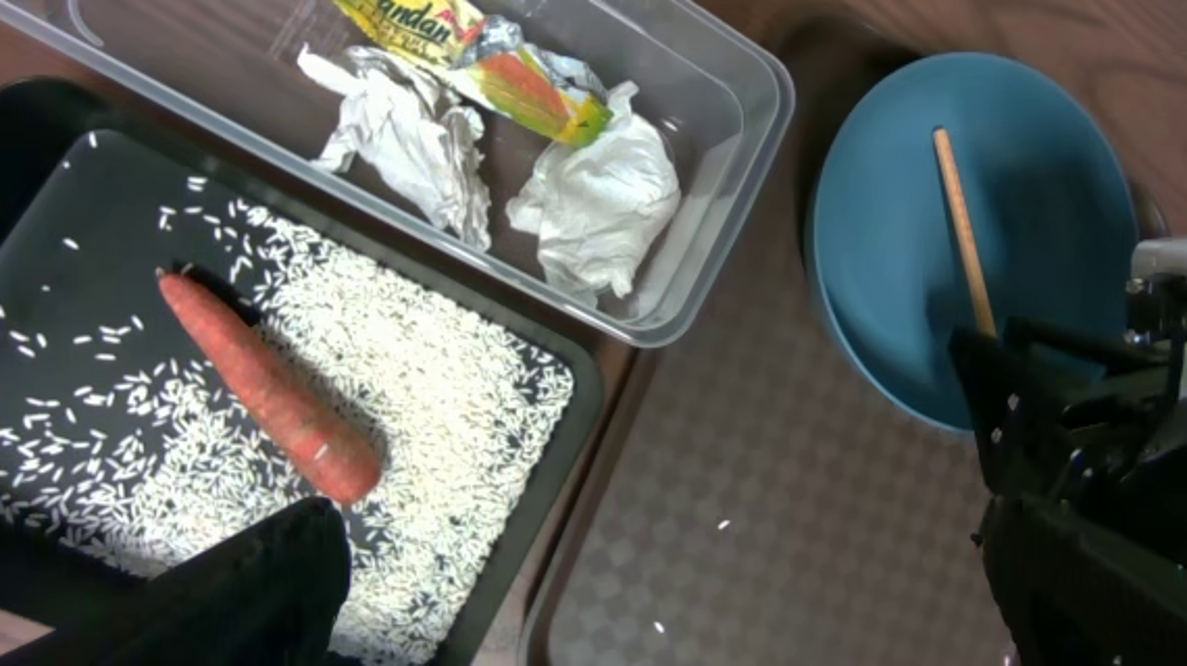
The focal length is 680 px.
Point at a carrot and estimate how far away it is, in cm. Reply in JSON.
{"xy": [330, 450], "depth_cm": 29.3}
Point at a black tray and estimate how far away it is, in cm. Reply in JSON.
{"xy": [53, 121], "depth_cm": 27.9}
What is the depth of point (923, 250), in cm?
39.7
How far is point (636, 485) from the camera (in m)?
0.35
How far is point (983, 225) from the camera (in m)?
0.41
